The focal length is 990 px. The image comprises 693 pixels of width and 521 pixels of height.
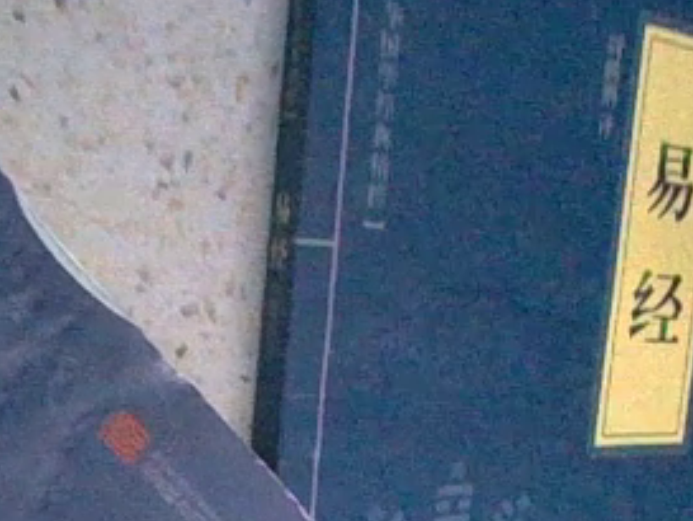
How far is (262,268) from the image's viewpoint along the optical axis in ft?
0.576

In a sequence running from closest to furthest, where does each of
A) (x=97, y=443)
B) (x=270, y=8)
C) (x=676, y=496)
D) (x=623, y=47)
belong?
1. (x=97, y=443)
2. (x=270, y=8)
3. (x=623, y=47)
4. (x=676, y=496)

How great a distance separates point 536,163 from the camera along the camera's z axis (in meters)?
0.205

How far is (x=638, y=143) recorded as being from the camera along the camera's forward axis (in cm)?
22.3

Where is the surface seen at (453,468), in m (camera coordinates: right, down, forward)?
(0.021, 0.042, 0.196)

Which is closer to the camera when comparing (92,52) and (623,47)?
(92,52)

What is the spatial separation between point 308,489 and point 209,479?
33 mm

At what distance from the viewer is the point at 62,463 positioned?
0.431 feet

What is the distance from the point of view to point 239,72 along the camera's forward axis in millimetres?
170

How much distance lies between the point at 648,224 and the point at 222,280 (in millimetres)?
105

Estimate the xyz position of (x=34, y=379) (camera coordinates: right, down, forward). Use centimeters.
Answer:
(-4.2, 1.6, 12.8)

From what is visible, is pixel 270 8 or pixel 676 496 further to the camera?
pixel 676 496

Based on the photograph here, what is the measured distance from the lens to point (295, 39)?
0.174 m

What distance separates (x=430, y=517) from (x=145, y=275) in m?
0.076

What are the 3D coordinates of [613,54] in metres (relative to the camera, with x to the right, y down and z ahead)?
(0.055, -0.042, 0.217)

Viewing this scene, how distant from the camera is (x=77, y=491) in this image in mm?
133

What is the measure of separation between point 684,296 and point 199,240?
124 mm

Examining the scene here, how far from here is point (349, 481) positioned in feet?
0.589

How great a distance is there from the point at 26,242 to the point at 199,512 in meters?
0.049

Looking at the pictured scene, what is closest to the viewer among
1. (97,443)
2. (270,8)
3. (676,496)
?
(97,443)

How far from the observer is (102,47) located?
153 millimetres

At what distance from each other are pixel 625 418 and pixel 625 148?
2.35 inches

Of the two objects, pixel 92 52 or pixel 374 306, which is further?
pixel 374 306
